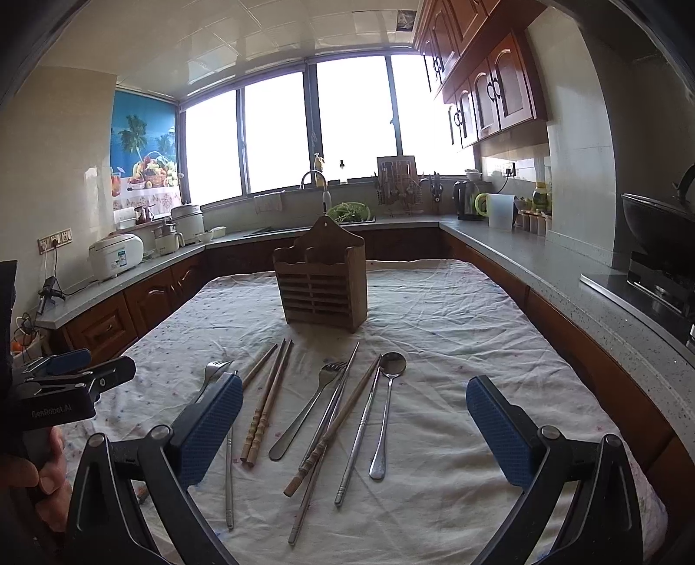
Question: check: width of the wooden holder seen at <322, 273> < 2.8 inches?
Answer: No.

Question: Which is farther away in this picture, the wooden chopstick seen at <261, 426> or the wooden holder seen at <322, 273>?
Answer: The wooden holder.

Question: Tell me which of the spoon seen at <392, 365> and the rice cooker seen at <186, 216> sits nearer to the lens.
Answer: The spoon.

